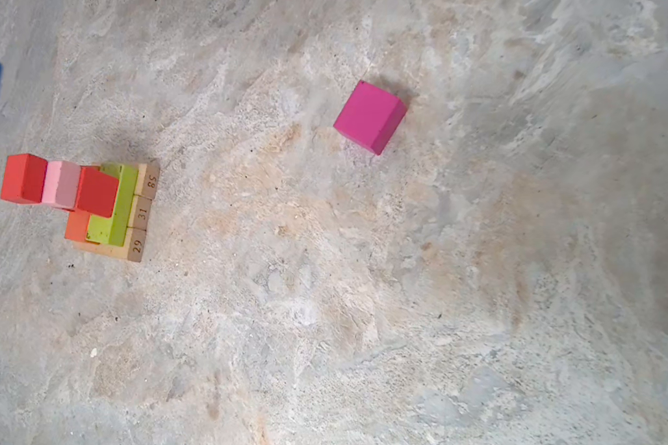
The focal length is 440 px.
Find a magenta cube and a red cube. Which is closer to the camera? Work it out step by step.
Magenta cube: at (372, 116), depth ≈ 24.9 cm
Red cube: at (25, 167), depth ≈ 30.0 cm
Comparison: 24.9 < 30.0
Closer to the camera: magenta cube
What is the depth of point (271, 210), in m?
0.29
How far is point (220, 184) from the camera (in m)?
0.32
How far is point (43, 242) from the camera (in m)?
0.43
